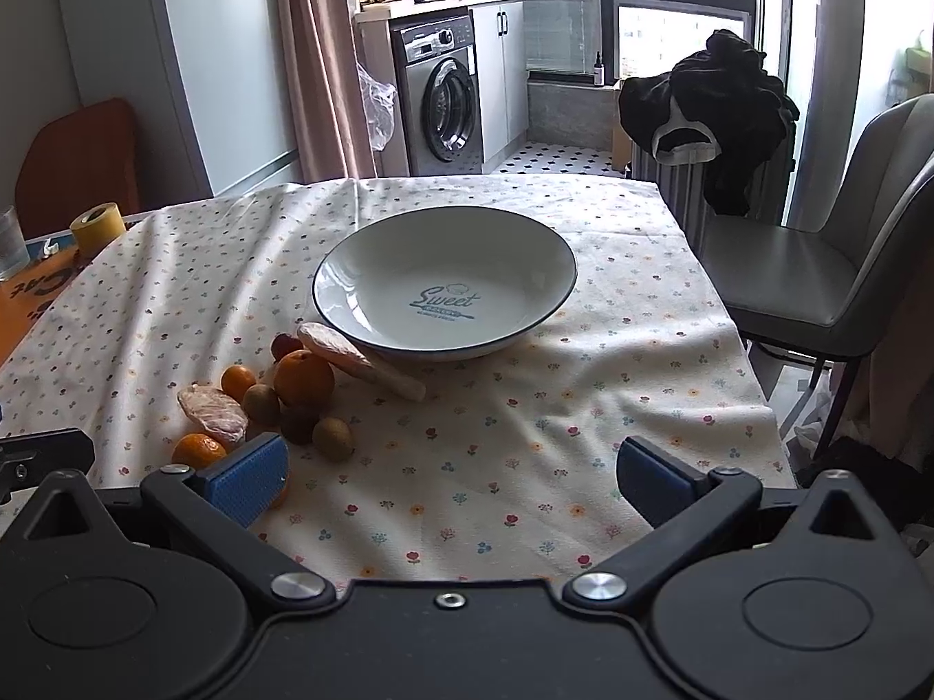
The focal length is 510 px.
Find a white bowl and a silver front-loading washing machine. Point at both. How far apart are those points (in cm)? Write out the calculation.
White bowl: pixel (444, 282), depth ≈ 45.1 cm
Silver front-loading washing machine: pixel (437, 68), depth ≈ 186.0 cm
Difference across the image ≈ 94.6 cm
Depth difference = 186.0 − 45.1 = 140.9 cm
Straight-line distance = √(difference across the image² + depth difference²) = √(94.6² + 140.9²) = 169.7 cm
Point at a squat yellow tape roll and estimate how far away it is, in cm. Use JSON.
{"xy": [100, 226], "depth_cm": 59.4}
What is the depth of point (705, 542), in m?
0.064
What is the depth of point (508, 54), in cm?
245.5
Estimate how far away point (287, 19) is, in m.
1.160
